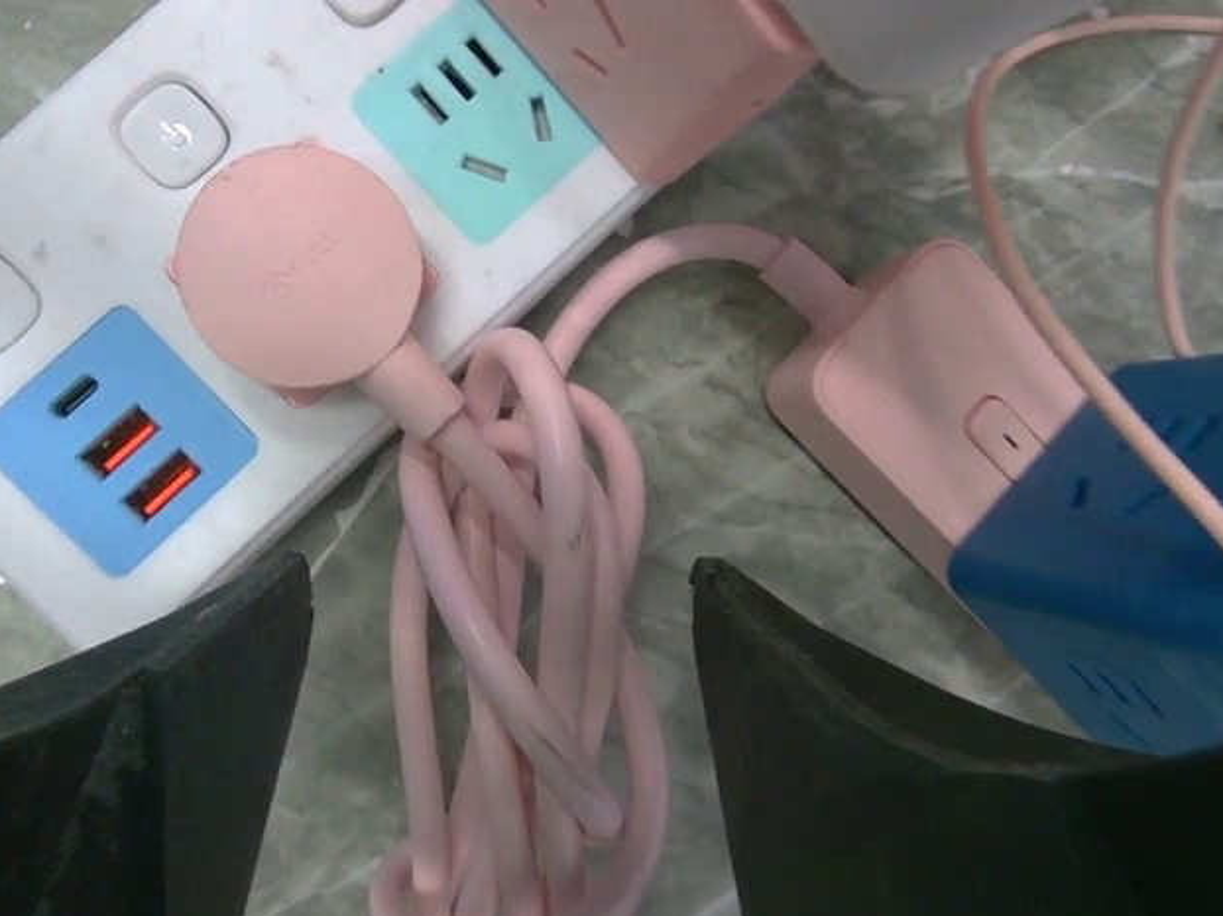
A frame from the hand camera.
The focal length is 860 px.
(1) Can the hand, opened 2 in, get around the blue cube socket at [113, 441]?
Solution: Yep.
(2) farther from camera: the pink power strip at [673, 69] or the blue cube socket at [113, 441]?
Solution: The blue cube socket is further away.
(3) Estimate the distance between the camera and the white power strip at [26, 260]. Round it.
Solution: I'd estimate 5 in.
